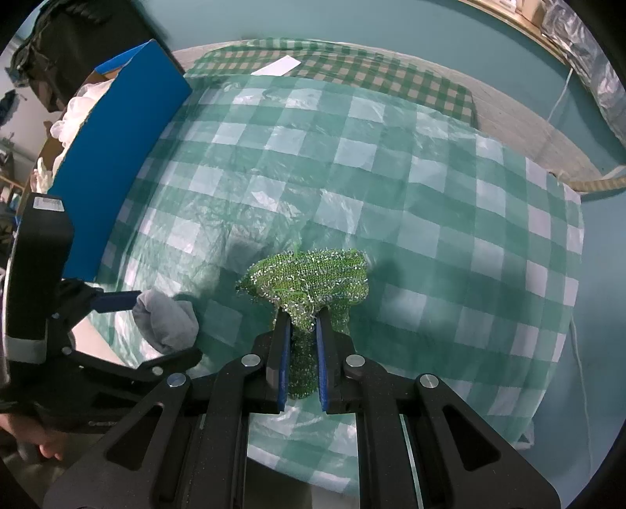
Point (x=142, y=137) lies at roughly 233 millimeters from the camera.
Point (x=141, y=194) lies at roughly 244 millimeters from the camera.
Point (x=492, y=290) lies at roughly 158 millimeters from the camera.
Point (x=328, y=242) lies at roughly 193 millimeters from the camera.
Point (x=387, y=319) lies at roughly 173 millimeters from the camera.
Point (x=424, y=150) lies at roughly 194 millimeters from the camera.
